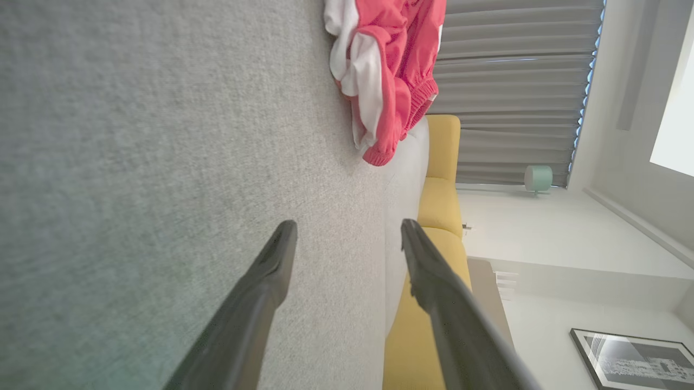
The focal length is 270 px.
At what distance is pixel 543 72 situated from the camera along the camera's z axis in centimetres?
294.6

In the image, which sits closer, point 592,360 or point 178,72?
point 178,72

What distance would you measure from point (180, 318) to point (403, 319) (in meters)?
1.030

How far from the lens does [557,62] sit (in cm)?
287.0

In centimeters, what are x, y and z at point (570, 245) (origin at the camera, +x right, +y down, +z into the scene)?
(175.6, 30.3, 203.1)

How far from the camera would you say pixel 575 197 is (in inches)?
118.28

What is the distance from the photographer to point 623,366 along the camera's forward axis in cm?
130.9

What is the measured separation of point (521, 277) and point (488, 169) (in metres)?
2.012

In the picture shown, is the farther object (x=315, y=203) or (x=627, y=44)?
(x=627, y=44)

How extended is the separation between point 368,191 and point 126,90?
8.99 inches

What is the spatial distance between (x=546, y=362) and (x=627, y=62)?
10.930 feet

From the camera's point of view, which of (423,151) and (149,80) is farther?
(423,151)

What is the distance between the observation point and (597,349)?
1.435 metres

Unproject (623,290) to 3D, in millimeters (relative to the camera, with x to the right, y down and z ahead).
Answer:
(1887, 571, 1713)

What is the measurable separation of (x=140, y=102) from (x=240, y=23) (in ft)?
0.182

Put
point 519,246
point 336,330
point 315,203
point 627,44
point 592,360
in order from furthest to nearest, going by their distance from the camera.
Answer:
point 627,44, point 519,246, point 592,360, point 336,330, point 315,203

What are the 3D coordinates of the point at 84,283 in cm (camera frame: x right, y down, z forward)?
(-7.3, 2.1, 7.0)

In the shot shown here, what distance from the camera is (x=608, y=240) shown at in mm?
2072

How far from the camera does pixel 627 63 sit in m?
2.667

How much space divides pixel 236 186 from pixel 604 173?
4175mm

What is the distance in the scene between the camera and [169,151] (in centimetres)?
8.6

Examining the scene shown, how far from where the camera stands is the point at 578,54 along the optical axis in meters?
2.790

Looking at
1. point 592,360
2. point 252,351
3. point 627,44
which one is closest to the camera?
point 252,351
